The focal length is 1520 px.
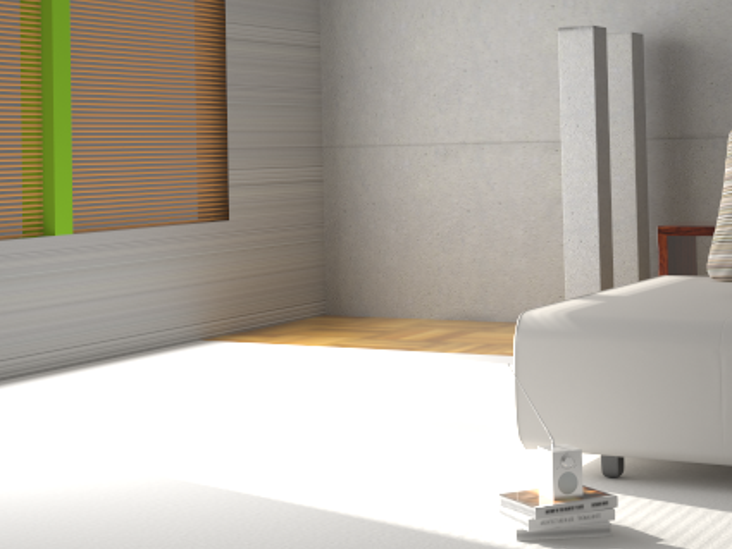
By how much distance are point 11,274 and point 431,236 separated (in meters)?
3.03

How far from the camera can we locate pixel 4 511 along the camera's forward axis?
15.3 feet

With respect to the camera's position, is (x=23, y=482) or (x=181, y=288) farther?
(x=181, y=288)

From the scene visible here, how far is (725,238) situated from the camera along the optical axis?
19.4 feet

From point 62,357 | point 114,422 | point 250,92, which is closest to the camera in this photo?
point 114,422

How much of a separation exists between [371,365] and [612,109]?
2.15 metres

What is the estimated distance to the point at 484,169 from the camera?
933 cm

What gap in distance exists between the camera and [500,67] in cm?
922

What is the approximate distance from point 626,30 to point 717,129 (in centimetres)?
80

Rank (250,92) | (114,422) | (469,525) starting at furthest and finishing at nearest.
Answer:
(250,92), (114,422), (469,525)

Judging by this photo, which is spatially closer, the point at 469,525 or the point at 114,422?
the point at 469,525

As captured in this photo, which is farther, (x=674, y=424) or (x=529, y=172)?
(x=529, y=172)

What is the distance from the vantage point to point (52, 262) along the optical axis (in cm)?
765

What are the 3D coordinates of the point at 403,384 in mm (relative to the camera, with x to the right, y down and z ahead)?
(171, 487, 6958)

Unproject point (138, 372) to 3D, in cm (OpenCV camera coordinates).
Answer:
(-111, 47, 754)

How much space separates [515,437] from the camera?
5635 millimetres

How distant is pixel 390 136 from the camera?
9.63m

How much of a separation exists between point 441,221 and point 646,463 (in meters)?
4.50

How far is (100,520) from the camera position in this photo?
4527mm

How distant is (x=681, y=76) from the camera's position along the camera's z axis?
8.67 metres

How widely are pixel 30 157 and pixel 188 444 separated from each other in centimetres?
260

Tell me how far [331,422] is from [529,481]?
4.27 feet

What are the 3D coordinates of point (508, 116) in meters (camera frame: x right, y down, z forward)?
(0.87, -0.96, 9.22)
